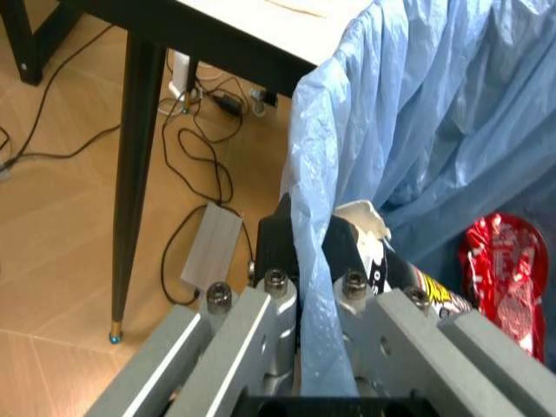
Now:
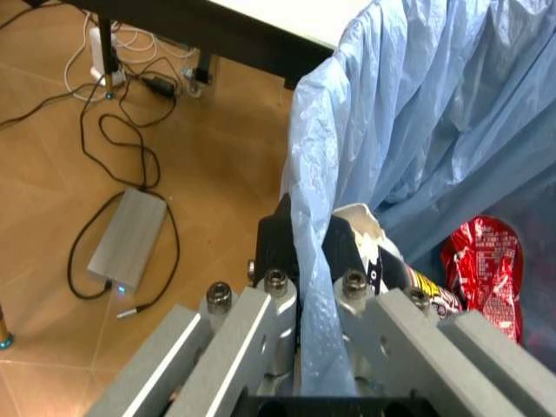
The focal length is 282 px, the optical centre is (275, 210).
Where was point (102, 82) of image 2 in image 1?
[182, 99]
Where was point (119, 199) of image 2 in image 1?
[201, 212]
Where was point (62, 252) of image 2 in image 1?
[155, 258]
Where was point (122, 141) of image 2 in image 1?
[198, 155]
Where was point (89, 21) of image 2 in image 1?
hidden
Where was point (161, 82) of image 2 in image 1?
[229, 101]
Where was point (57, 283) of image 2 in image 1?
[153, 287]
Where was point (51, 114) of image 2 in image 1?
hidden
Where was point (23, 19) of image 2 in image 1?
[108, 35]
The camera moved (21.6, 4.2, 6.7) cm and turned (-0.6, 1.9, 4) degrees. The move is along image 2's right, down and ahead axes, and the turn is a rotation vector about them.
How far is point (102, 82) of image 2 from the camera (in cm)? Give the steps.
Match in image 1: (182, 99)
Lens distortion: small, but non-square pixels can throw off triangulation
Estimated depth ≈ 112.5 cm
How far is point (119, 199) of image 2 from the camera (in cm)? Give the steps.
Match in image 1: (201, 212)
Lens distortion: small
With the camera's turn undone = (201, 212) rotated by (0.6, -1.9, -4) degrees = (191, 215)
Parallax in x = 191 - 119 = 72 px
Pixels from centre = 191 - 275 = -84 px
Depth = (focal length × move right - pixels from centre × move ahead) / parallax = (282 × 21.6 - (-84) × 6.7) / 72 = (6091.2 - (-562.8)) / 72 = 6654 / 72 = 92.4 cm
